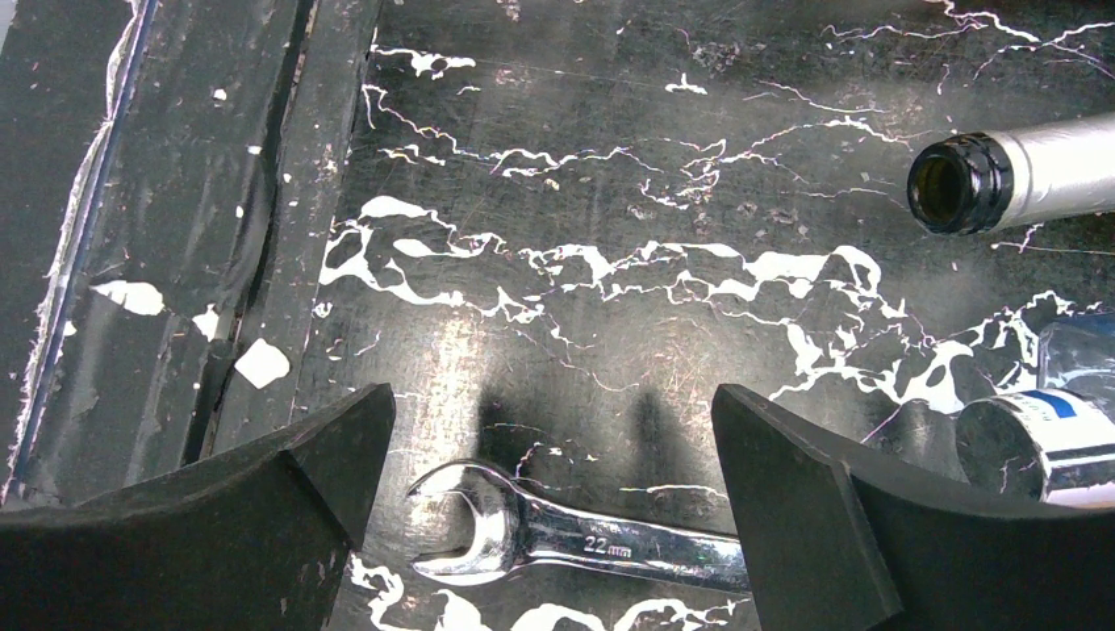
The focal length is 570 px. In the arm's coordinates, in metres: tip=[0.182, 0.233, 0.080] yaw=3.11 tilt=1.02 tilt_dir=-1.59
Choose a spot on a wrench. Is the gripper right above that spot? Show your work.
Wrench: at (531, 531)
Where the gripper would land: (554, 397)
Gap right in the picture ≈ -0.008 m
Gap up in the picture ≈ -0.048 m
Picture right, in the arm's axes = (cos(yaw), sin(yaw)) = (cos(3.11), sin(3.11)) = (-1.000, 0.032)
Picture up, in the arm's axes = (-sin(yaw), cos(yaw)) = (-0.032, -1.000)
Move = gap right × picture right + gap up × picture up = -0.008 × (-1.000, 0.032) + (-0.048) × (-0.032, -1.000) = (0.010, 0.048) m
Goal = tip + move = (0.182, 0.233) + (0.010, 0.048) = (0.192, 0.281) m
Length of the move = √(0.010² + 0.048²) = 0.049 m
Lined up (within 0.02 m)? 0.049 ≥ 0.02, so no
